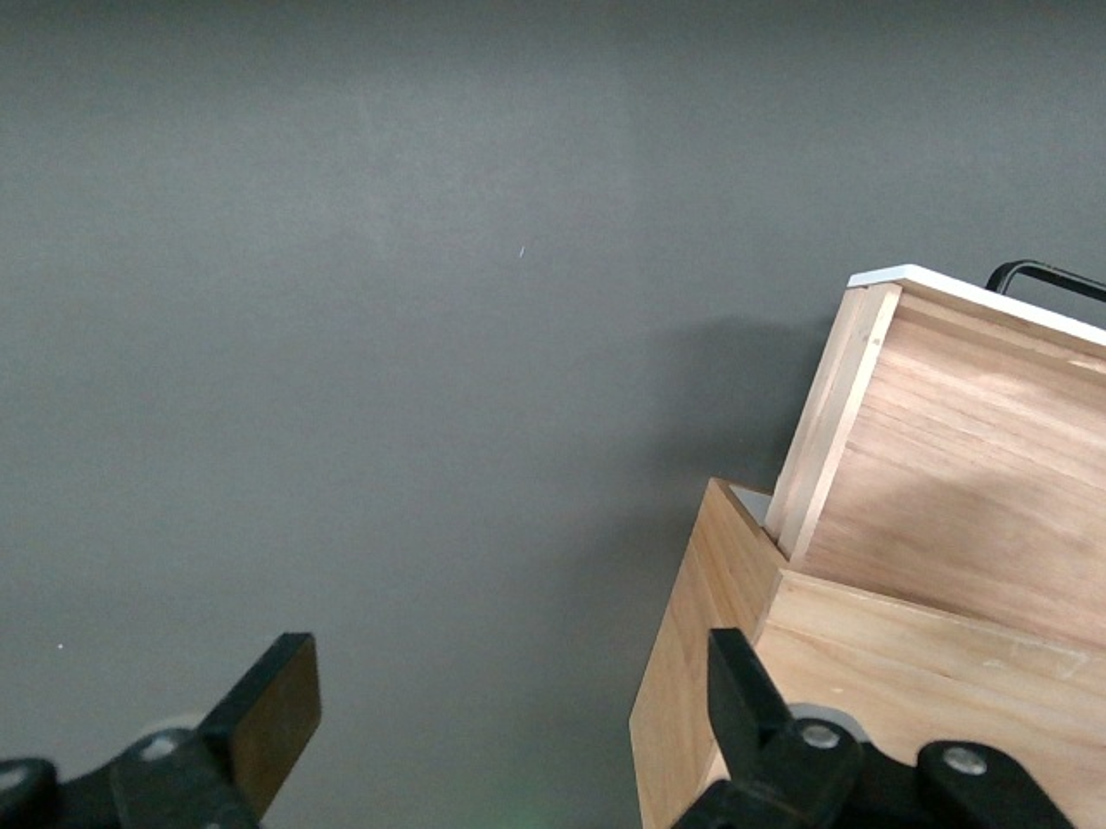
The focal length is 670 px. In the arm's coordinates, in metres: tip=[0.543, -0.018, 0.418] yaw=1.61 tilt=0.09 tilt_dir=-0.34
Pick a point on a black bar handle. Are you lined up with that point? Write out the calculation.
Black bar handle: at (1027, 268)
Where the gripper would land: (563, 408)
Gap right in the picture ~ 0.300 m
Gap up in the picture ~ 0.106 m
Picture right, in the arm's axes = (cos(yaw), sin(yaw)) = (cos(1.61), sin(1.61)) = (-0.039, 0.999)
Picture up, in the arm's axes = (-sin(yaw), cos(yaw)) = (-0.999, -0.039)
Move = gap right * picture right + gap up * picture up = 0.300 * (-0.039, 0.999) + 0.106 * (-0.999, -0.039) = (-0.118, 0.296) m
Goal = tip + move = (0.543, -0.018) + (-0.118, 0.296) = (0.425, 0.278) m
Distance to move = sqrt((-0.118)**2 + 0.296**2) = 0.319 m
Lined up (within 0.02 m)? 0.319 >= 0.02, so no
